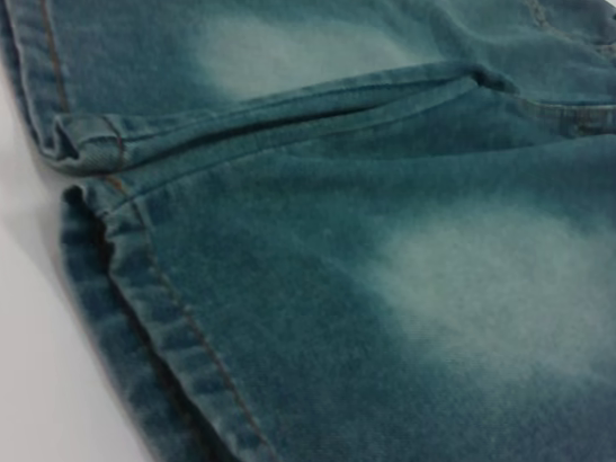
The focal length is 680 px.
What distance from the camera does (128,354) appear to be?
207 mm

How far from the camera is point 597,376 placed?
28.6cm

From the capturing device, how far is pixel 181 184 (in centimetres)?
24.7

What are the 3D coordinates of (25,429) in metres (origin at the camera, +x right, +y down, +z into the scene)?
(-0.075, 0.053, 0.182)

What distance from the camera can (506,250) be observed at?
12.43 inches

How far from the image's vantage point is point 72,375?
197mm

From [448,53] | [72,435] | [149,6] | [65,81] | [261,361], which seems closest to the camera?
[72,435]

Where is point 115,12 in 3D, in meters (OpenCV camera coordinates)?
(-0.088, -0.099, 0.313)

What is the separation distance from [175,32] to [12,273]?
158 mm

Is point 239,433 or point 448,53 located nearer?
point 239,433

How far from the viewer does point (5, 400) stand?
7.27 inches

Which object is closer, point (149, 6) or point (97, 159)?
point (97, 159)

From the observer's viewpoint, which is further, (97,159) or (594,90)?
(594,90)

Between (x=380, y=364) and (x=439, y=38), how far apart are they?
0.850 feet

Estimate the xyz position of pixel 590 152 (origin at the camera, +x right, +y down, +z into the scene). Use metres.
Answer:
(0.158, -0.044, 0.390)

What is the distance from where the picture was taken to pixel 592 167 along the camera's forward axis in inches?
15.24

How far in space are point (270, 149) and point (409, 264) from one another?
2.89 inches

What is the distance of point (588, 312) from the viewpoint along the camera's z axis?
0.31 meters

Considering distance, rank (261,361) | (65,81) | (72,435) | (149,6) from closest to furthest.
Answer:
(72,435) → (261,361) → (65,81) → (149,6)

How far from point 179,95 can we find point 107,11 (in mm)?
56

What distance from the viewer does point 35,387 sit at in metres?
0.19

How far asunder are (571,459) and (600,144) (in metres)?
0.21

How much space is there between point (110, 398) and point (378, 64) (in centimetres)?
25.2
